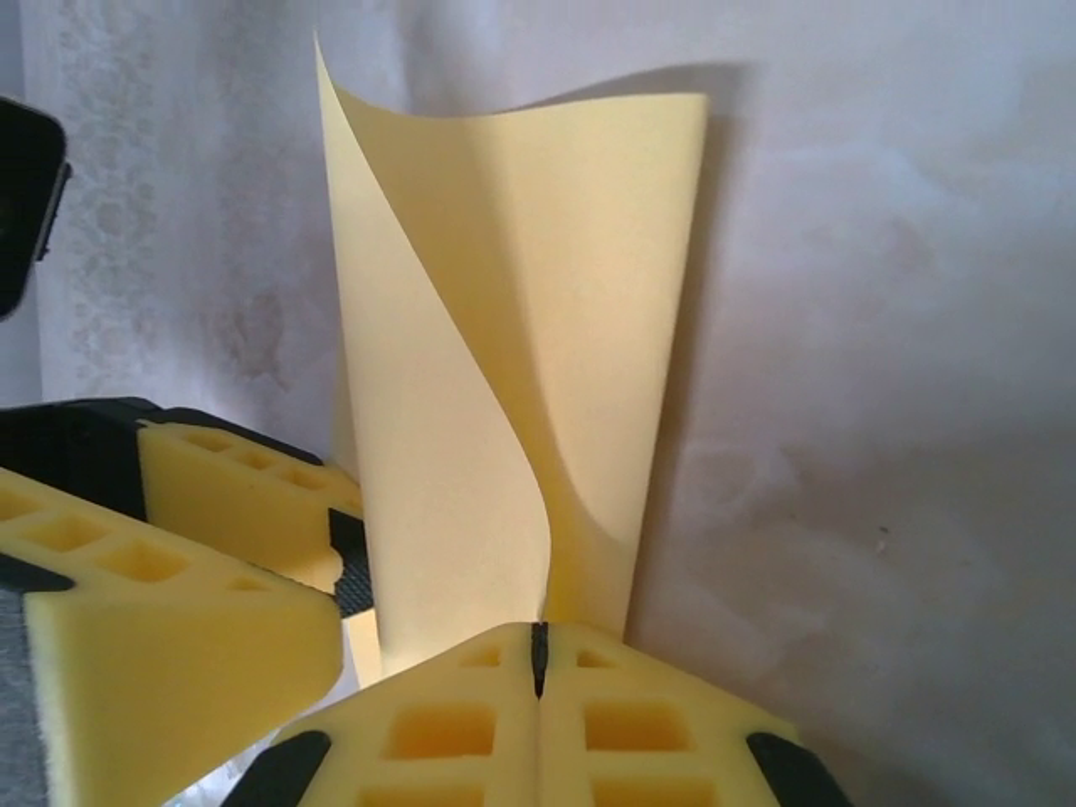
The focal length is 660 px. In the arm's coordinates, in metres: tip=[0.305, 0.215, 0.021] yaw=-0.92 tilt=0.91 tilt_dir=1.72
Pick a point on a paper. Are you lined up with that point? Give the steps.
Paper: at (513, 242)
Going straight down, the gripper lands at: (597, 639)
Gap right in the picture ≈ -0.010 m
Gap up in the picture ≈ 0.060 m
Picture right, in the arm's axes = (cos(yaw), sin(yaw)) = (cos(-0.92), sin(-0.92)) = (0.606, -0.796)
Picture up, in the arm's axes = (-sin(yaw), cos(yaw)) = (0.796, 0.606)
Move = gap right * picture right + gap up * picture up = -0.010 * (0.606, -0.796) + 0.060 * (0.796, 0.606) = (0.042, 0.044) m
Target = tip + move = (0.305, 0.215) + (0.042, 0.044) = (0.347, 0.259) m
Length of the move = sqrt(0.042^2 + 0.044^2) = 0.061 m
Lined up (within 0.02 m)? 0.061 >= 0.02, so no
